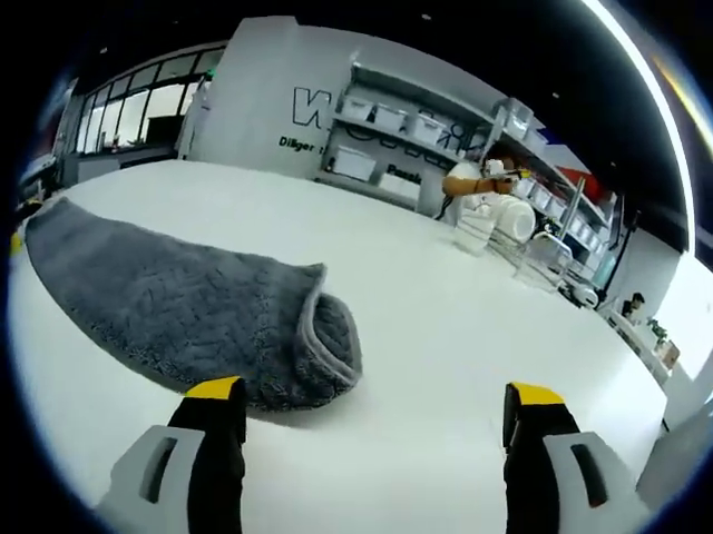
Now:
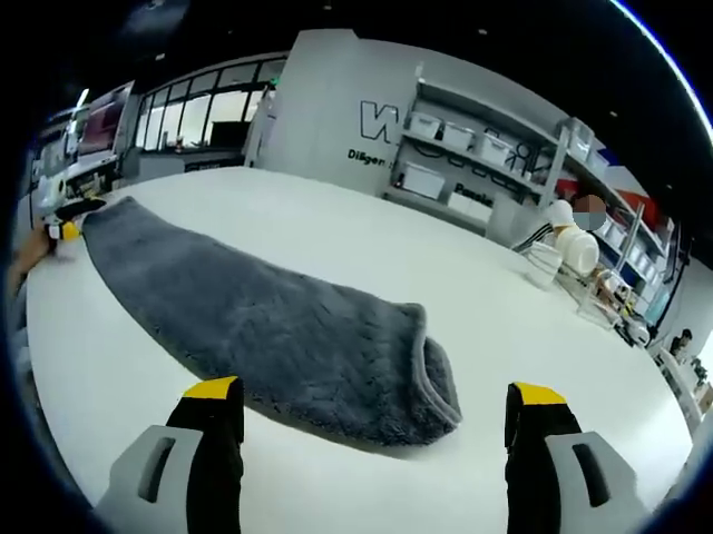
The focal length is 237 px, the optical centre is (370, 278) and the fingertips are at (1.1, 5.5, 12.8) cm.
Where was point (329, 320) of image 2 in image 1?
[222, 282]
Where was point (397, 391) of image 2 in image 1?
[280, 346]
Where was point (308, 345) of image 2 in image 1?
[198, 308]
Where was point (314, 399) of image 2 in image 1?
[195, 359]
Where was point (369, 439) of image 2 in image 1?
[251, 403]
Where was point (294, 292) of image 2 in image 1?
[196, 262]
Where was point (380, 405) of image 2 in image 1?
[259, 361]
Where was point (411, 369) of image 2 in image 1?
[297, 323]
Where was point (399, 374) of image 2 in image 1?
[287, 329]
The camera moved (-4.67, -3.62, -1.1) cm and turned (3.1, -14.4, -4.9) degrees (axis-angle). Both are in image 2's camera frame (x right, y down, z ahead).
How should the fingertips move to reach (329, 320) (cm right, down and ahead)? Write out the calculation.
Match in image 1: (222, 282)
Lens distortion: too large to triangulate
Estimated depth ≈ 23.4 cm
Right of the camera ≈ -4.0 cm
Down from the camera ≈ 4.3 cm
Offset = (right, down, depth) − fingertips = (-4.0, 4.3, 23.4) − (1.1, 5.5, 12.8) = (-5.1, -1.2, 10.6) cm
Between the fingers? no
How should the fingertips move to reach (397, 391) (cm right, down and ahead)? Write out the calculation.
Match in image 1: (280, 346)
Lens distortion: too large to triangulate
Estimated depth ≈ 16.6 cm
Right of the camera ≈ 2.1 cm
Down from the camera ≈ 8.7 cm
Offset = (right, down, depth) − fingertips = (2.1, 8.7, 16.6) − (1.1, 5.5, 12.8) = (1.0, 3.2, 3.8) cm
Between the fingers? no
